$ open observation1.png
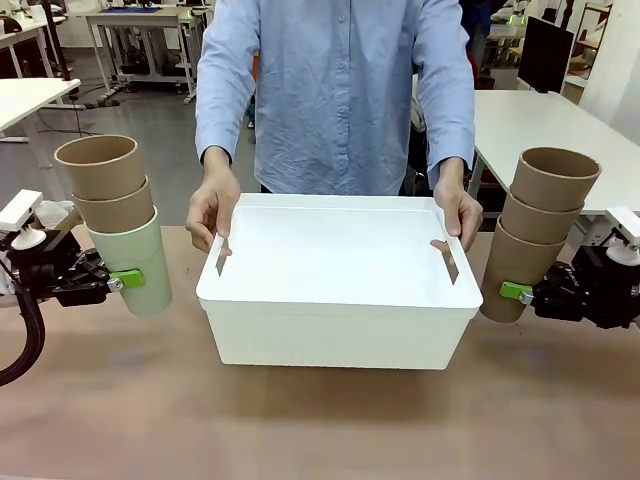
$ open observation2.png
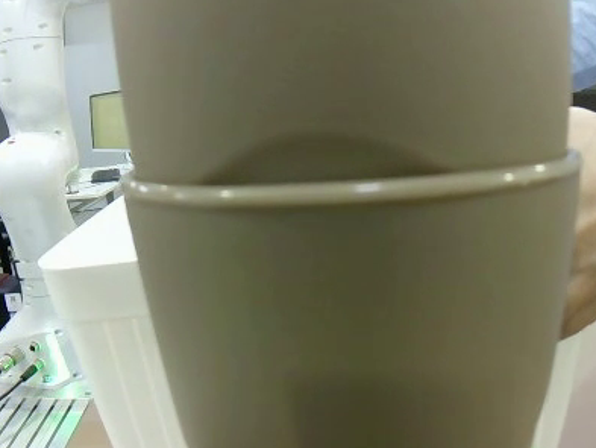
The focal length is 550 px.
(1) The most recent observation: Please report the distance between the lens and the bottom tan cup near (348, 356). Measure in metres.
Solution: I'd estimate 0.073 meters.
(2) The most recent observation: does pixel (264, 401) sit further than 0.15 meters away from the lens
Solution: No.
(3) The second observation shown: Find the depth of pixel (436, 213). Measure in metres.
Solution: Depth: 0.066 meters.
